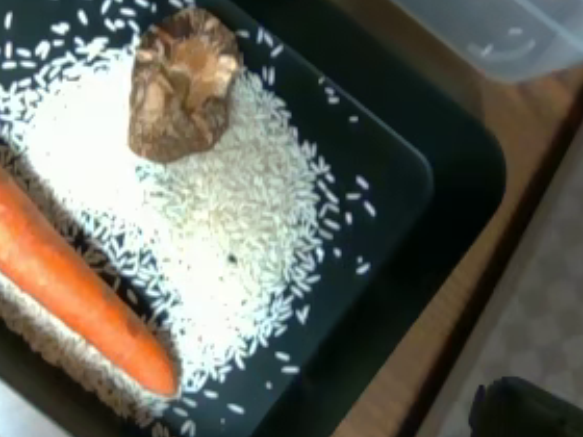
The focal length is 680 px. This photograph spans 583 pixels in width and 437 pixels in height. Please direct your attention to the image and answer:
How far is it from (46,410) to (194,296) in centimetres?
7.4

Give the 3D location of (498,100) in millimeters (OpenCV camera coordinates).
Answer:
(90, -53, 321)

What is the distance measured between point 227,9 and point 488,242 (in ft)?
0.499

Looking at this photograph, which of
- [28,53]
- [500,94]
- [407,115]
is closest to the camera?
[28,53]

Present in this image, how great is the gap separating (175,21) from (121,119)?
4.6 centimetres

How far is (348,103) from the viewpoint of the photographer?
0.301 m

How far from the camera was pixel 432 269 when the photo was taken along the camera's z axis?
0.918ft

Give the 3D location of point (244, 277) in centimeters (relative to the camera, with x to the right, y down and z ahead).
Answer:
(-2.1, 2.5, 28.7)

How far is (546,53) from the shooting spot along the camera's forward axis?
0.912 ft

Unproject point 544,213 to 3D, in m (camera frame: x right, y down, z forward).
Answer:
(0.108, -0.003, 0.322)

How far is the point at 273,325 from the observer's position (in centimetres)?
29.0

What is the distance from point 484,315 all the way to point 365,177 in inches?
3.05

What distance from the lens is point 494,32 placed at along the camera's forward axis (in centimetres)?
28.7

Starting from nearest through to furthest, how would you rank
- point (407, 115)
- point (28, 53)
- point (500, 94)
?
point (28, 53) < point (407, 115) < point (500, 94)

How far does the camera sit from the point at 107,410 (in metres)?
0.273

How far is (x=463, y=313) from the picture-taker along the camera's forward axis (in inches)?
12.30

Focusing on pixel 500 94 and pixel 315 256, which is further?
pixel 500 94

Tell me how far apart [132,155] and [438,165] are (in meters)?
0.130

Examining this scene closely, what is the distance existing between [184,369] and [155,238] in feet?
0.182

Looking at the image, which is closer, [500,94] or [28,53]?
[28,53]

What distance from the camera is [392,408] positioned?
30.3 centimetres

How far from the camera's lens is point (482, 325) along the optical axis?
31.2 cm

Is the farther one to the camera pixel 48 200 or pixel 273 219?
pixel 273 219
